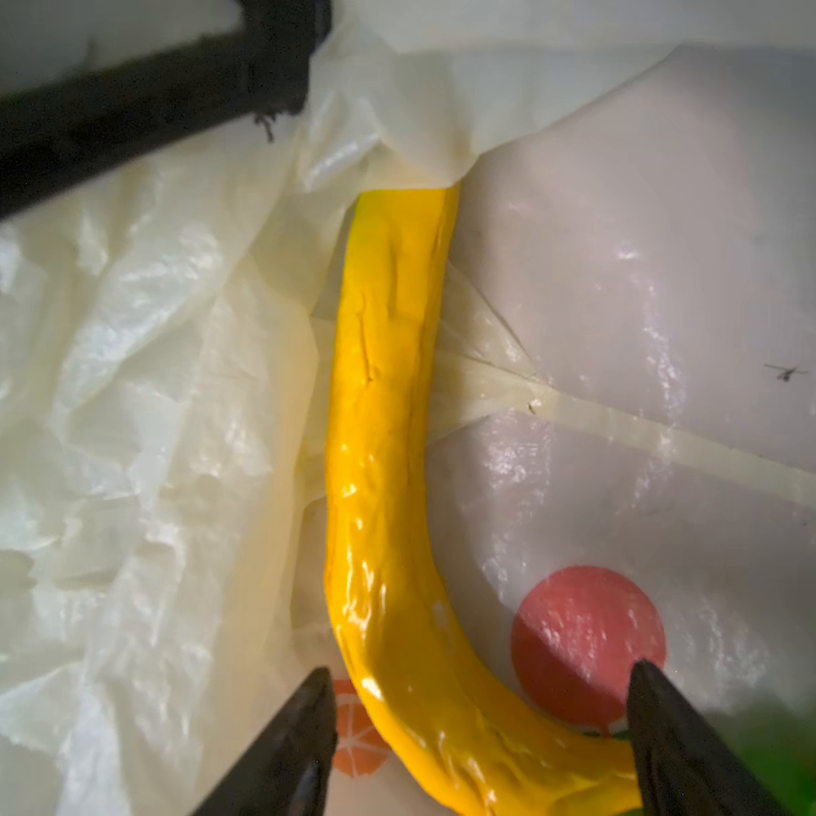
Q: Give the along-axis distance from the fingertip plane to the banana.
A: around 0.6 cm
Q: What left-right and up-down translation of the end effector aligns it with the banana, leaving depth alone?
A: 0.5 cm to the right, 3.3 cm down
